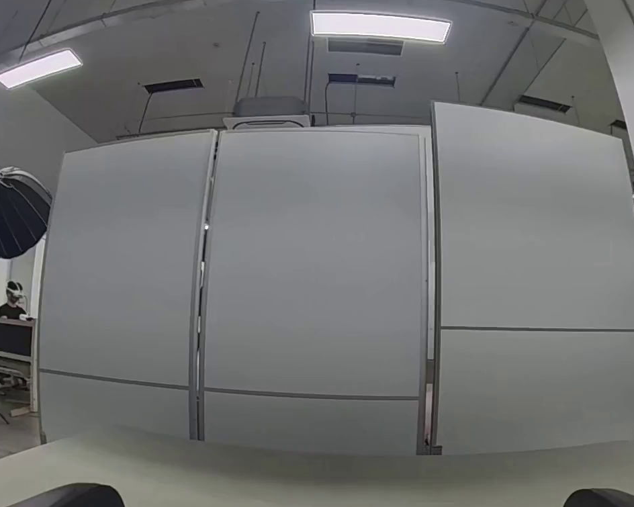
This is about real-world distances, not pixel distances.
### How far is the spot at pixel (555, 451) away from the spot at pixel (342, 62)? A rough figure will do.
668 cm or so.

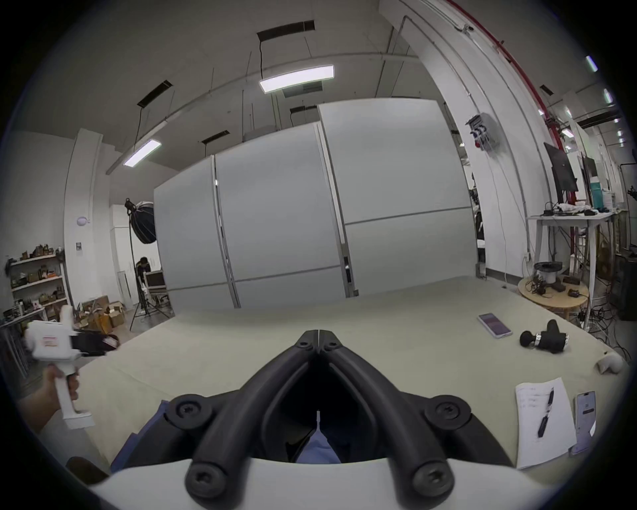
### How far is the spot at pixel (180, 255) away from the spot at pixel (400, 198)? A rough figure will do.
212 cm or so.

